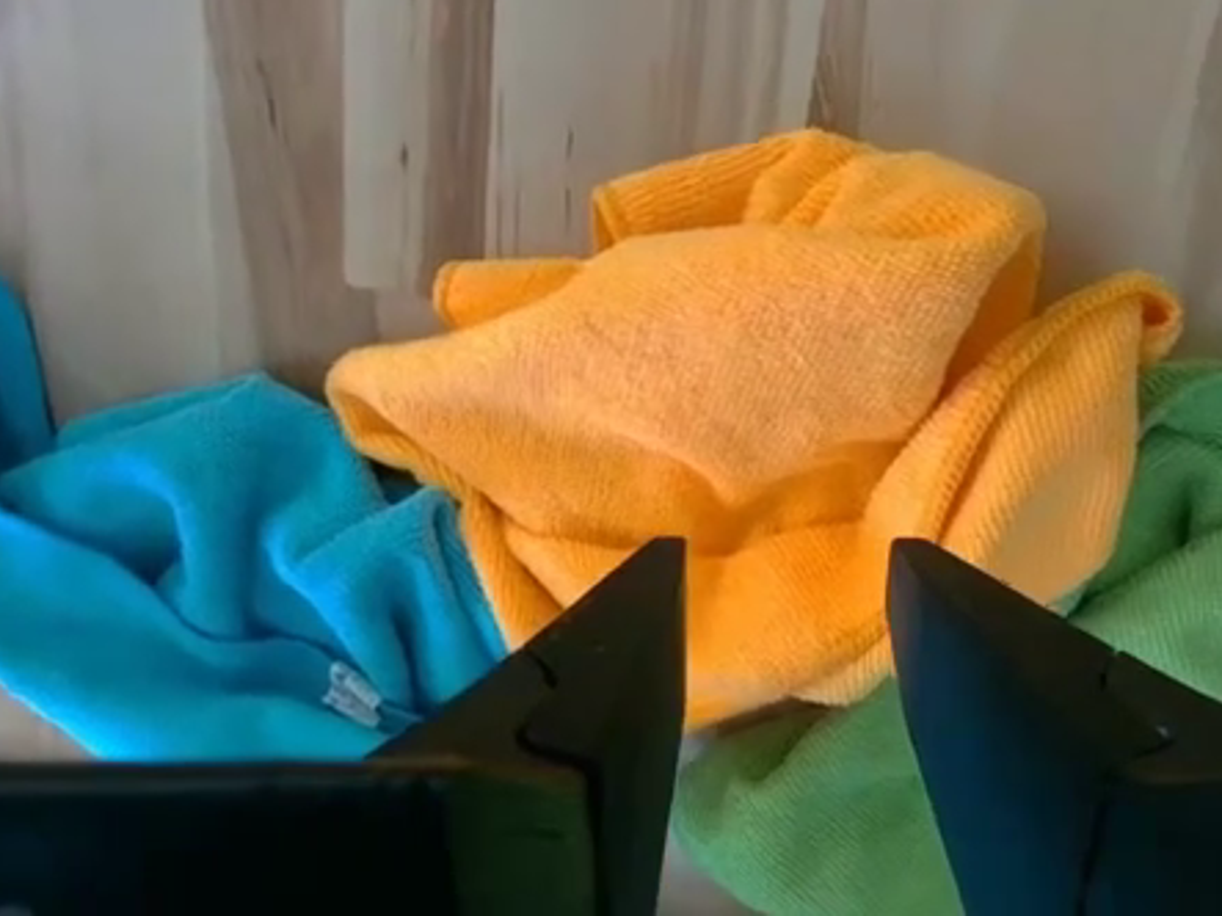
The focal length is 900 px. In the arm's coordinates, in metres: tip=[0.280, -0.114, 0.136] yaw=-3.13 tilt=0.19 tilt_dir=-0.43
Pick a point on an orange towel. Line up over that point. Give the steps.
Orange towel: pixel (740, 365)
Where the gripper would land: (841, 401)
Offset right in the image ~ -0.022 m
Offset up in the image ~ 0.008 m
Image right, in the arm's axes = (cos(yaw), sin(yaw)) = (cos(-3.13), sin(-3.13)) = (-1.000, -0.012)
Image up, in the arm's axes = (-sin(yaw), cos(yaw)) = (0.012, -1.000)
Move = offset right * image right + offset up * image up = -0.022 * (-1.000, -0.012) + 0.008 * (0.012, -1.000) = (0.022, -0.008) m
Target = tip + move = (0.280, -0.114) + (0.022, -0.008) = (0.302, -0.122) m
Distance to move = sqrt(0.022**2 + (-0.008)**2) = 0.023 m
Lined up already (within 0.02 m)? 0.023 >= 0.02, so no
